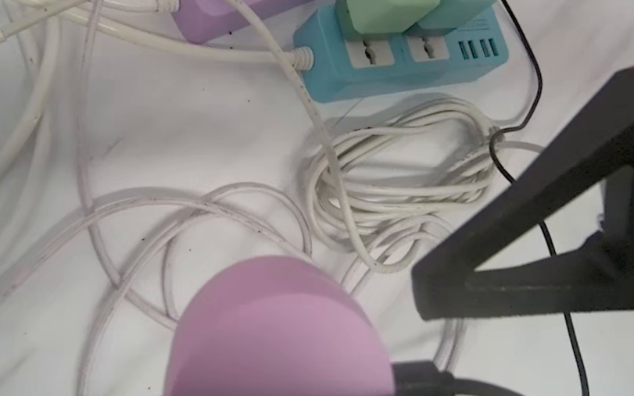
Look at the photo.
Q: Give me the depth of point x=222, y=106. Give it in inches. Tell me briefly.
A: 11.4 inches.
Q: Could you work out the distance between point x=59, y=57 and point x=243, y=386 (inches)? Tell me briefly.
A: Estimated: 8.7 inches.
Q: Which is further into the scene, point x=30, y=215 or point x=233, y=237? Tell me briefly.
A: That's point x=233, y=237.
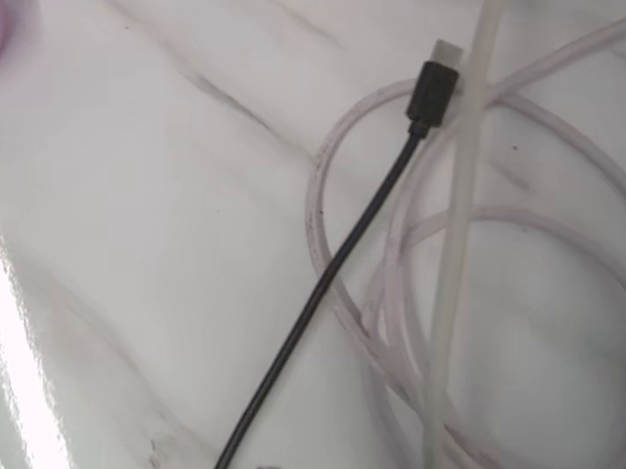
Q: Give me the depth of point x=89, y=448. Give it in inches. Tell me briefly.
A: 6.9 inches.
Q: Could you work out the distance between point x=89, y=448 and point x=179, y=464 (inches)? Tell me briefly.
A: Estimated: 1.1 inches.
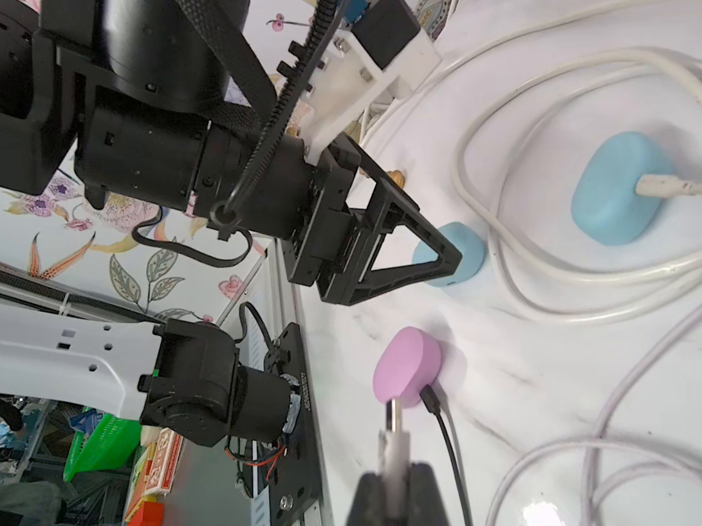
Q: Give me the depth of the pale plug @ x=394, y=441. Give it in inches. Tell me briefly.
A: 3.5 inches.
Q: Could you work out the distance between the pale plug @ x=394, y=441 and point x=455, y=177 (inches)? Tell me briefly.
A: Estimated: 12.4 inches.
